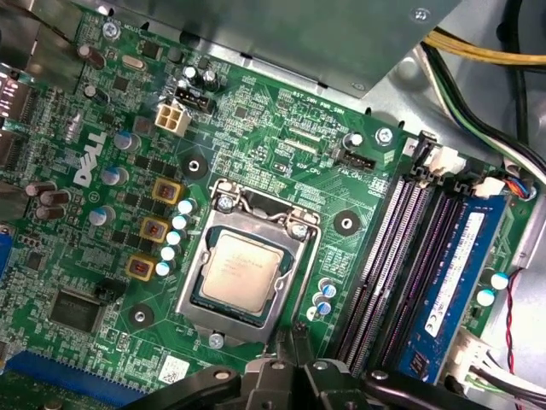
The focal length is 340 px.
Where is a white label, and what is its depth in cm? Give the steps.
Position in the image: (474, 221)
Edges: (429, 334), (478, 212)
Apparent size = √((478 − 429)² + (334 − 212)²) = 131 px
True size ≈ 5.4 cm
Distance from the camera = focal length × true size / apparent size = 340 × 5.4 / 131 = 14.0 cm
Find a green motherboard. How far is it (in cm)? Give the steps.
Position in the image: (270, 138)
Edges: (116, 381), (236, 65)
Apparent size = √((236 − 116)² + (381 − 65)²) = 338 px
True size ≈ 16.0 cm
Distance from the camera = focal length × true size / apparent size = 340 × 16.0 / 338 = 16.1 cm
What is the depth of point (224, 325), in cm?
15.6
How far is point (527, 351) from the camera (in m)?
0.17
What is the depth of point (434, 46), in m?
0.14
